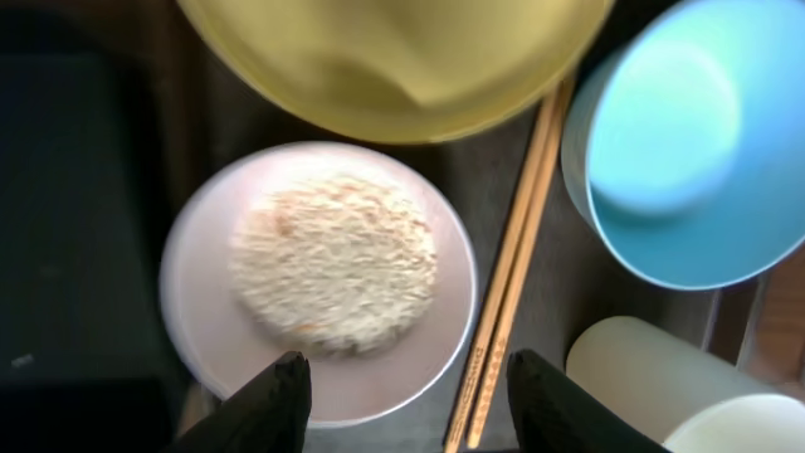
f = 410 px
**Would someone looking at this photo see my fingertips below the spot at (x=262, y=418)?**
No.

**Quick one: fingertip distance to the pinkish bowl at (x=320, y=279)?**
Roughly 114mm.

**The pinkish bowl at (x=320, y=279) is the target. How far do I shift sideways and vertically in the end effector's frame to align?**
Left: 42mm / down: 40mm.

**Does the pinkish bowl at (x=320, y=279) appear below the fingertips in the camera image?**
No.

